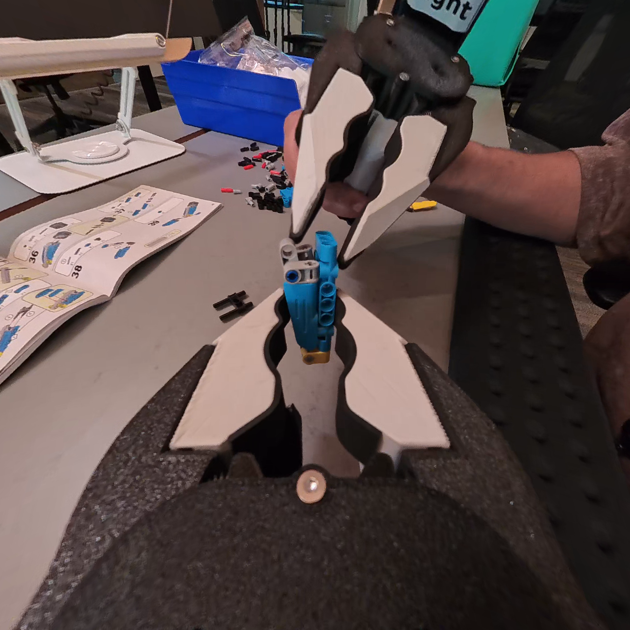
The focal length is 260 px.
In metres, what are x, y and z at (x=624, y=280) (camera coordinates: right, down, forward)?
(0.328, -0.036, 0.280)

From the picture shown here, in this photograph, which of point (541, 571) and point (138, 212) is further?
point (138, 212)

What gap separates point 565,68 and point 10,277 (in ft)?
5.39

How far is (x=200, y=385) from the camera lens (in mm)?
78

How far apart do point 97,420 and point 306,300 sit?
0.544ft

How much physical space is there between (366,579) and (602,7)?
1.67 m

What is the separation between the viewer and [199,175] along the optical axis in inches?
15.97

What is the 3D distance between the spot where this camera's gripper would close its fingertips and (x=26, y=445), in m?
0.20

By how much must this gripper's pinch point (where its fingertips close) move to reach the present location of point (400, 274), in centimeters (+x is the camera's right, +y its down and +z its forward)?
(9.2, -2.9, 13.2)

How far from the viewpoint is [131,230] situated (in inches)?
11.52

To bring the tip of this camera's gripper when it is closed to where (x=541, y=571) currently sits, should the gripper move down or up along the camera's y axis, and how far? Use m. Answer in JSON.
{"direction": "down", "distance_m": 0.058}

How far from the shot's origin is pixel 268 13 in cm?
312.5

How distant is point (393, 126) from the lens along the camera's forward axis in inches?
6.54

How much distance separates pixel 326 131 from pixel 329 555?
155mm

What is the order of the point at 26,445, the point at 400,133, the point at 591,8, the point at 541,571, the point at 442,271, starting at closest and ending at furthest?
the point at 541,571 < the point at 400,133 < the point at 26,445 < the point at 442,271 < the point at 591,8

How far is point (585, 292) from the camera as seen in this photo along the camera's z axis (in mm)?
315

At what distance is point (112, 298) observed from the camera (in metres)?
0.24

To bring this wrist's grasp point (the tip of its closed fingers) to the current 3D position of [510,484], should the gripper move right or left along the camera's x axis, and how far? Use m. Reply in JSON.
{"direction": "right", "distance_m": 0.041}

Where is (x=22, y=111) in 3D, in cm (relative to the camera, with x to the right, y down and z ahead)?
(-260.9, -182.1, 236.0)

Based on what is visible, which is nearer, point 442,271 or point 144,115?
point 442,271

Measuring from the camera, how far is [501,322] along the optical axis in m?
0.22

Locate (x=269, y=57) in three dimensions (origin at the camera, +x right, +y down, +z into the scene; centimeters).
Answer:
(-8.6, -48.9, 50.2)

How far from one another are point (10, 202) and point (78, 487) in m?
0.38

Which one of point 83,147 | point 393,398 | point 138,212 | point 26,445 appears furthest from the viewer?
point 83,147

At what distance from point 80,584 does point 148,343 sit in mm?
195

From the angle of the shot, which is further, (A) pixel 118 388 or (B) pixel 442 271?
(B) pixel 442 271

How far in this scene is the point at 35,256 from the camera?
255mm
